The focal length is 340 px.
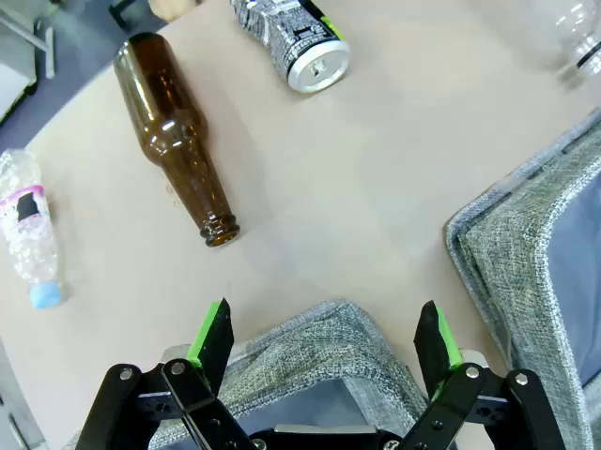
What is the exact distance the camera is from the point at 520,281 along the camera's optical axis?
0.137 metres

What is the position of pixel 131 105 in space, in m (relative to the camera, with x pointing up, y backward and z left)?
(0.096, -0.228, 0.129)

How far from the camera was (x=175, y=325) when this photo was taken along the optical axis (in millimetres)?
254

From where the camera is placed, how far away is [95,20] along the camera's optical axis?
45.91 inches

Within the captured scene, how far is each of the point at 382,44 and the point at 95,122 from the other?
0.282 metres

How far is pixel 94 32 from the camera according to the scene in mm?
1156

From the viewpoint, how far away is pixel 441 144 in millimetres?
235

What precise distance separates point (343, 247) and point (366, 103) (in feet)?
0.366

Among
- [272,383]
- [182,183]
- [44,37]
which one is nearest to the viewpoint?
[272,383]

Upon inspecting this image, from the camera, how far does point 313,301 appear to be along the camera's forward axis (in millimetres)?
240

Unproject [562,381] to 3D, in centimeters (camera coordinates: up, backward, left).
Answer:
(-7.8, -12.5, -13.4)

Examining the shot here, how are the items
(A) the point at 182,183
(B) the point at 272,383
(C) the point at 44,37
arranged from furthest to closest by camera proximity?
(C) the point at 44,37
(A) the point at 182,183
(B) the point at 272,383

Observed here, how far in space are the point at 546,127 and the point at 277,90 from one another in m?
0.227

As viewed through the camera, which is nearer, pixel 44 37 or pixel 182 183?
pixel 182 183

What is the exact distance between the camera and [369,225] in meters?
0.239

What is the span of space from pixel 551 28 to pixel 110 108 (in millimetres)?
448

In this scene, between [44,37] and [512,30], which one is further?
[44,37]

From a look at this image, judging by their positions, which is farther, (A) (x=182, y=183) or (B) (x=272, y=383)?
(A) (x=182, y=183)

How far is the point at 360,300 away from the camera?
0.771 ft

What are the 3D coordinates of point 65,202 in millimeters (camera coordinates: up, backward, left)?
(28, -285, 236)

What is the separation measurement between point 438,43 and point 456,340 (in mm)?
240

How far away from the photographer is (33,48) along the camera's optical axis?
3.866 ft

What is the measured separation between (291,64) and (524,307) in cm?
20.5
